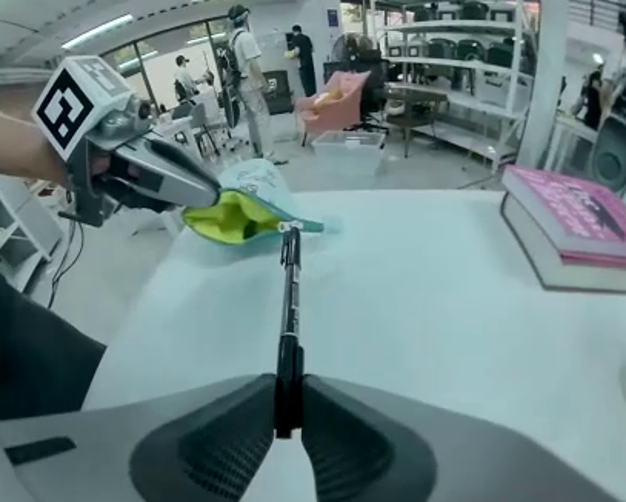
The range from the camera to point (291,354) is 112 mm.
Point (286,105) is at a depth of 2940 mm.
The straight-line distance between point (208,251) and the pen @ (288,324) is 228 mm.
